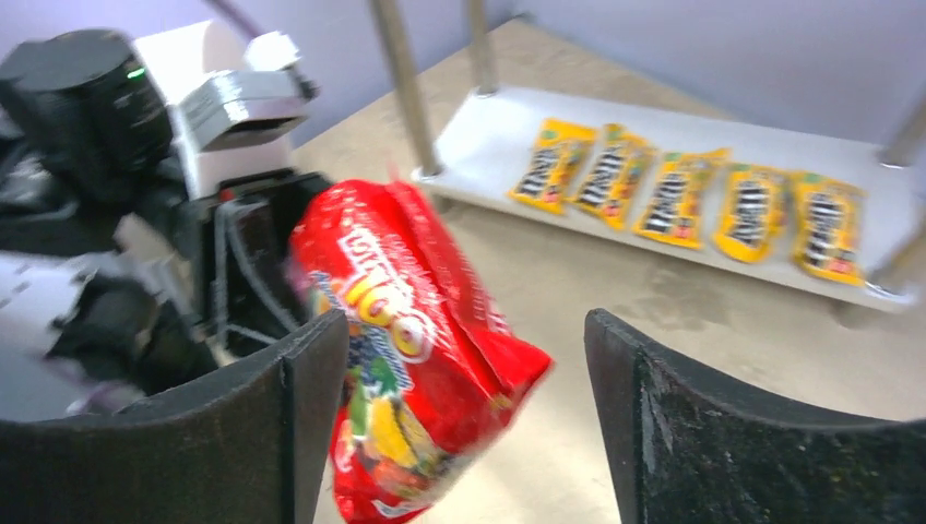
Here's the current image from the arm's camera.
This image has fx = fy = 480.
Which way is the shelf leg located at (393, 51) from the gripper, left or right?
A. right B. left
B
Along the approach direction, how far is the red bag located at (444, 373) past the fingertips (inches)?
0.3 inches
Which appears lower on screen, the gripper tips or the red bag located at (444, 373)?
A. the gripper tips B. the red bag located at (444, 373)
B
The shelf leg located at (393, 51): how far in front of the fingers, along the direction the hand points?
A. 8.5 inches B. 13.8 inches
B
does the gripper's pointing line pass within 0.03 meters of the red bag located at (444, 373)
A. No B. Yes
A
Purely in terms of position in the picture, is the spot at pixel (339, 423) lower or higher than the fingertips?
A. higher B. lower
B
